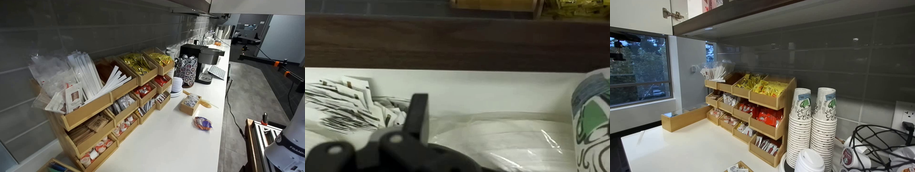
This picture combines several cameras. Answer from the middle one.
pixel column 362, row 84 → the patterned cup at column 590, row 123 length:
0.191 m
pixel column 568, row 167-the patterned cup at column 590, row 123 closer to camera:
The patterned cup at column 590, row 123
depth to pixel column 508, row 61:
0.296 m
